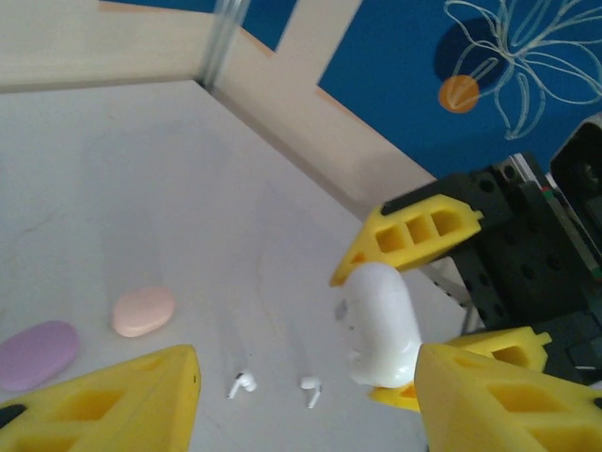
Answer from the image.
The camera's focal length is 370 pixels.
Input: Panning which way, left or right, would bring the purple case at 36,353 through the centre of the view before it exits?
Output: left
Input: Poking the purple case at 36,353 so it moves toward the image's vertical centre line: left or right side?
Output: left
